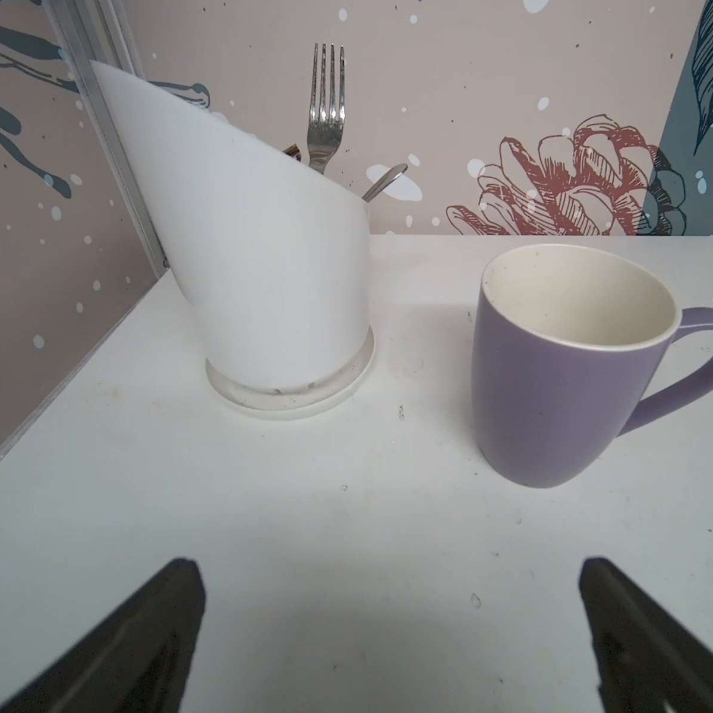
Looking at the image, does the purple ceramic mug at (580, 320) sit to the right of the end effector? yes
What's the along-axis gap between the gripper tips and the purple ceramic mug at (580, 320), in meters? Estimated 0.129 m.
